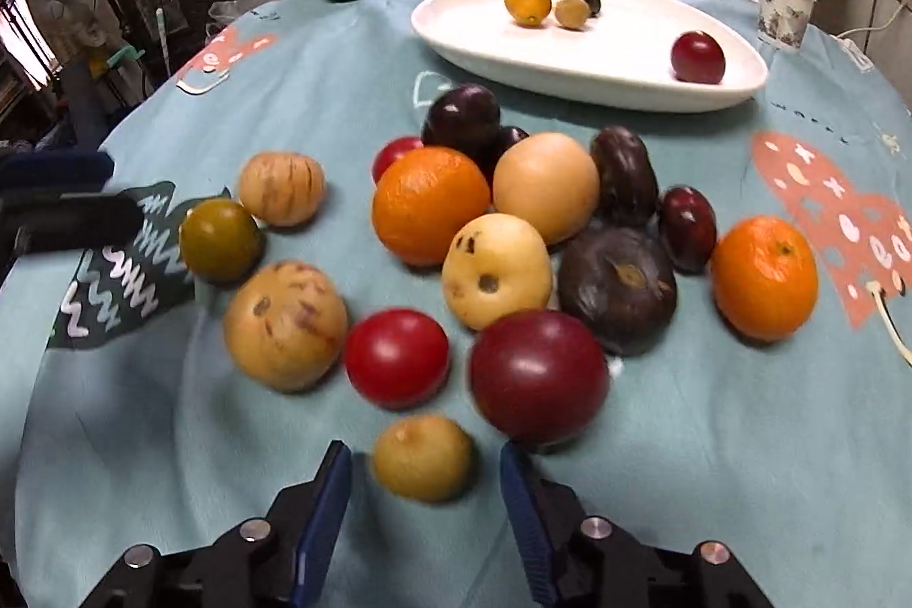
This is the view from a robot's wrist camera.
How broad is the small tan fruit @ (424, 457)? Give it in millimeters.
I'd say 29 millimeters.
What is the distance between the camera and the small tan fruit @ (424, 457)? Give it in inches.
I'd estimate 4 inches.
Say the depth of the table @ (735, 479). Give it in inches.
It's roughly 4 inches from the lens.
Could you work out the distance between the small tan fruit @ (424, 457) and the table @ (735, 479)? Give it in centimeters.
10 centimeters or so.
